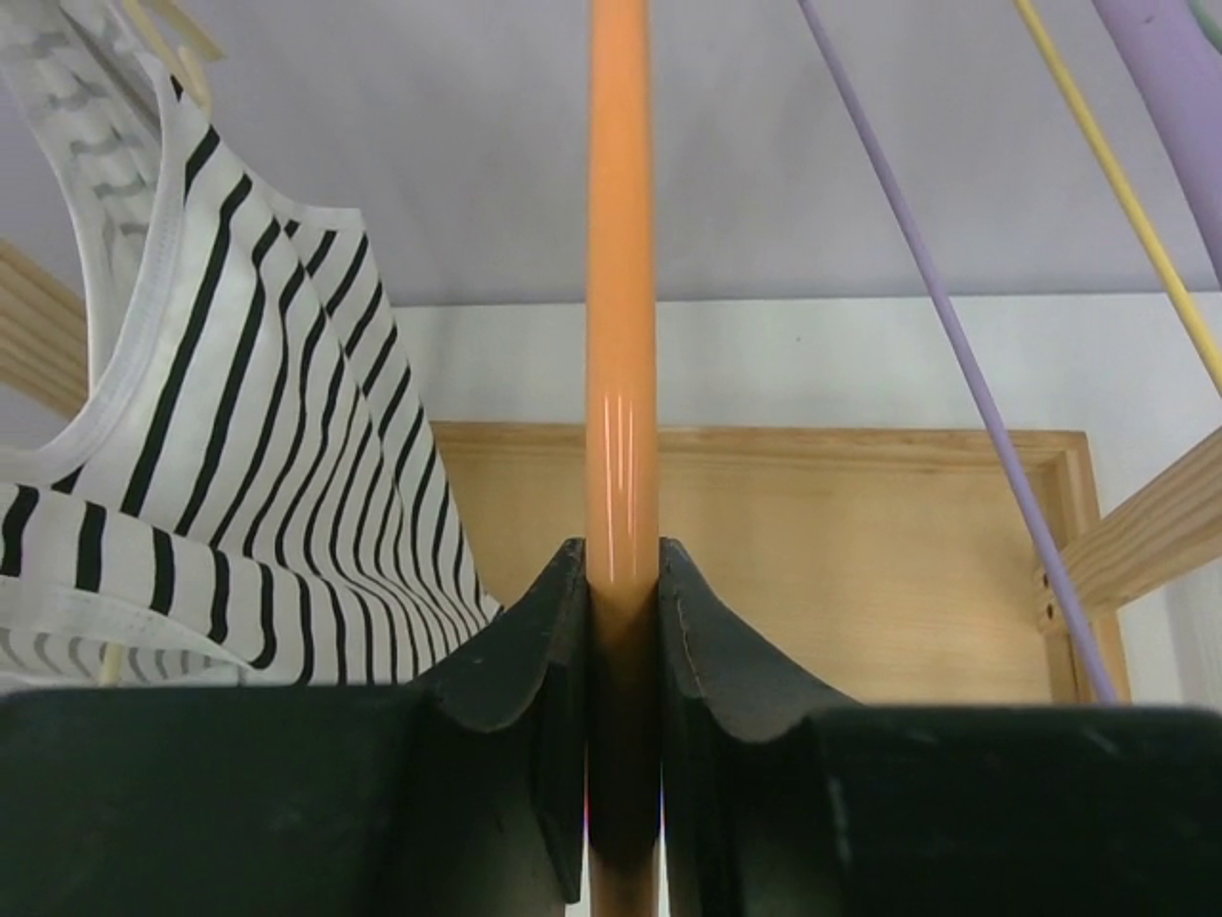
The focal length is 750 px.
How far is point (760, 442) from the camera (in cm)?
58.9
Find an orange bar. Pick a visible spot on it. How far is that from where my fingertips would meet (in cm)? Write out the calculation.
Where the fingertips would meet: pixel (625, 556), depth ≈ 14.9 cm
Orange bar: pixel (621, 352), depth ≈ 13.2 cm
Forward = object depth - fingertip depth = 13.2 - 14.9 = -1.7 cm
Right of the fingertips ≈ -0.1 cm
Down from the fingertips ≈ -3.8 cm
Straight-line distance = sqrt(forward^2 + right^2 + down^2) = sqrt((-1.7)^2 + (-0.1)^2 + (-3.8)^2) = 4.2 cm
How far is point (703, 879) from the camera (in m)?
0.068
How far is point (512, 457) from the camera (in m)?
0.648
